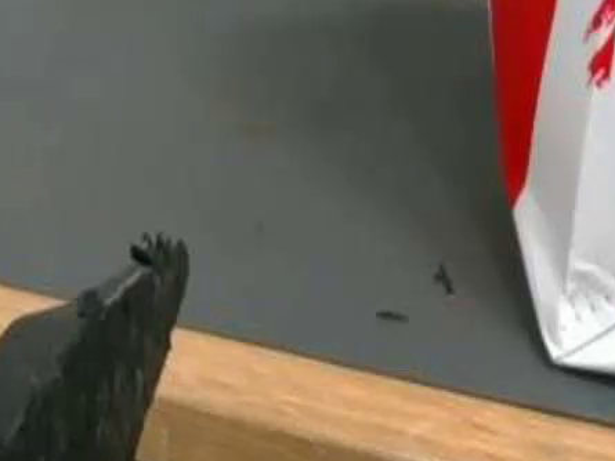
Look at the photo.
depth to pixel column 126, row 311 ... 0.114 m
farthest of pixel column 108, row 145 and pixel column 286, row 311 ... pixel column 108, row 145
depth of pixel column 47, row 327 ... 0.103 m
pixel column 304, row 130 behind pixel column 572, row 399 (depth) ... 0.143 m
pixel column 97, row 222 depth (from camera) ... 0.317 m
